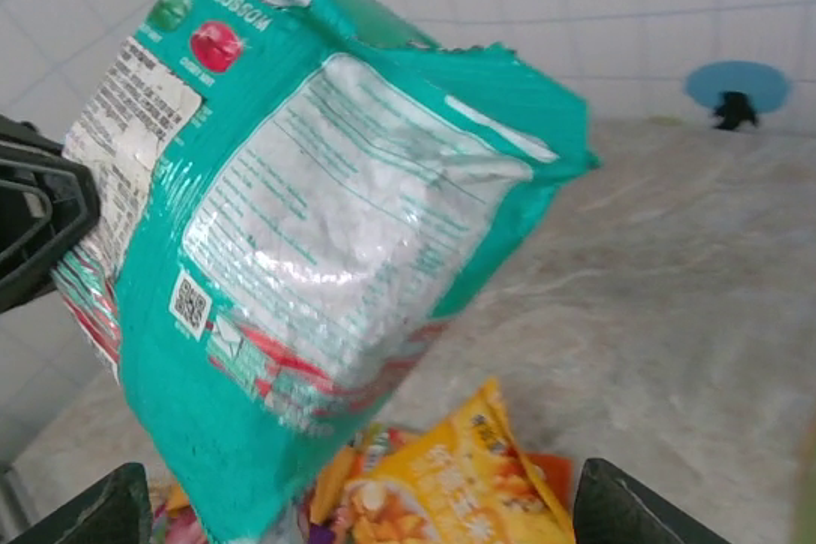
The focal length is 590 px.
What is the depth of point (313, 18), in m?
0.132
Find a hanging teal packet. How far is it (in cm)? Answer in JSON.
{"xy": [316, 217], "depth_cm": 11.7}
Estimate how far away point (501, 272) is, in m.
0.568
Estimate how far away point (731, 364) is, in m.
0.417
